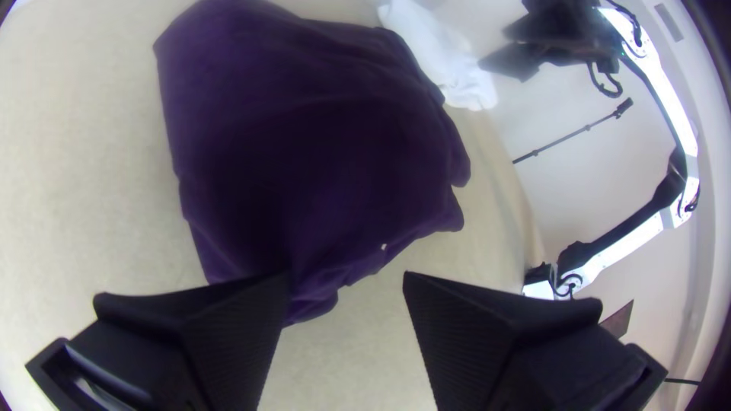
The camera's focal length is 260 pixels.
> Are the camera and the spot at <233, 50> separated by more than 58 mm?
Yep.
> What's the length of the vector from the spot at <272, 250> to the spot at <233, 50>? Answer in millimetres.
98
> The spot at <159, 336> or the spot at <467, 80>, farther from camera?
spot at <467, 80>
